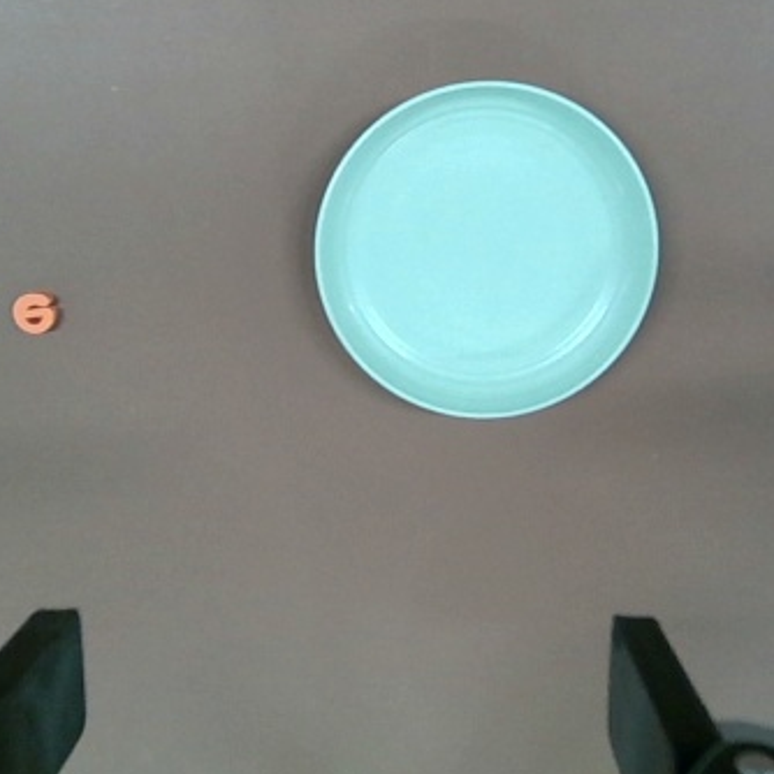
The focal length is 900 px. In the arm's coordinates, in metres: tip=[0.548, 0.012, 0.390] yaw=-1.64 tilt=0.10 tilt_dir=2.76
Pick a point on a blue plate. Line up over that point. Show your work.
Blue plate: pixel (487, 237)
Where the gripper would land: (409, 272)
Offset right in the image ≈ 0.047 m
Offset up in the image ≈ 0.020 m
Image right, in the arm's axes = (cos(yaw), sin(yaw)) = (cos(-1.64), sin(-1.64)) = (-0.069, -0.998)
Image up, in the arm's axes = (-sin(yaw), cos(yaw)) = (0.998, -0.069)
Move = offset right × image right + offset up × image up = 0.047 × (-0.069, -0.998) + 0.020 × (0.998, -0.069) = (0.017, -0.048) m
Target = tip + move = (0.548, 0.012) + (0.017, -0.048) = (0.565, -0.036) m
Length of the move = √(0.017² + (-0.048)²) = 0.051 m
Lined up before the move (within 0.02 m)? 0.051 ≥ 0.02, so no
